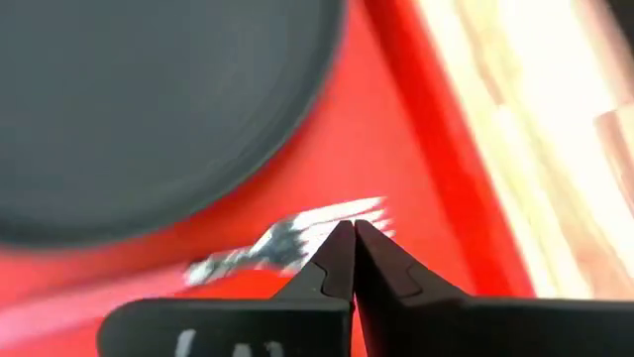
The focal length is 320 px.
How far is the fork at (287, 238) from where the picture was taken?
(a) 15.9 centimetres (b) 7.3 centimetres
(a) 15.9 centimetres
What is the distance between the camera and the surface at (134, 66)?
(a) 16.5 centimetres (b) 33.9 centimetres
(a) 16.5 centimetres
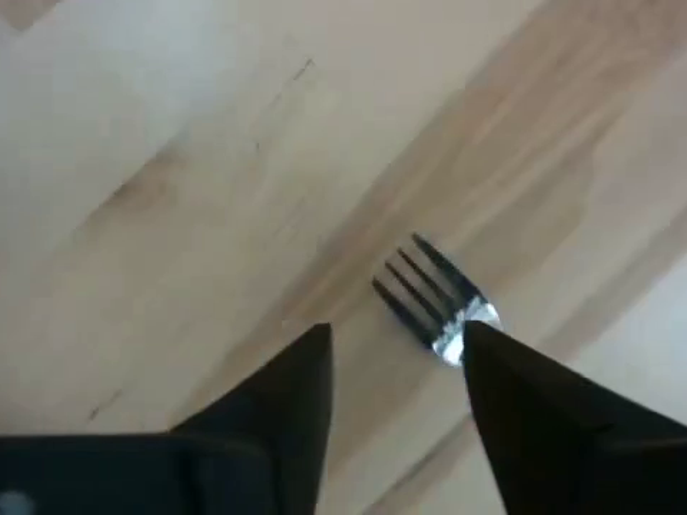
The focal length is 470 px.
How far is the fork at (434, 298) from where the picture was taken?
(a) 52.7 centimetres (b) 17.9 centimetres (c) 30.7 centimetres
(b) 17.9 centimetres
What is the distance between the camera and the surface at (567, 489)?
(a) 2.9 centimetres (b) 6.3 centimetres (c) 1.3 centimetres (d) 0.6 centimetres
(b) 6.3 centimetres
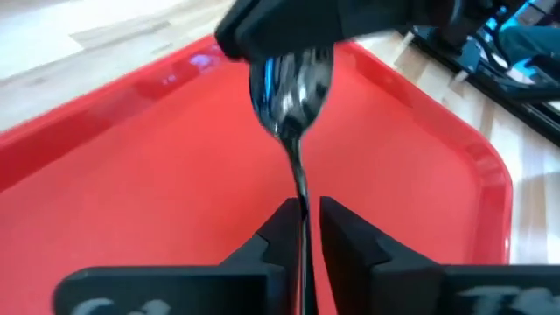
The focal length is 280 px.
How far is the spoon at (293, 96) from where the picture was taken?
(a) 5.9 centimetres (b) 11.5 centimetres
(b) 11.5 centimetres
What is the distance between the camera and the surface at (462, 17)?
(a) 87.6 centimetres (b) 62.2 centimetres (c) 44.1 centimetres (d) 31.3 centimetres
(c) 44.1 centimetres
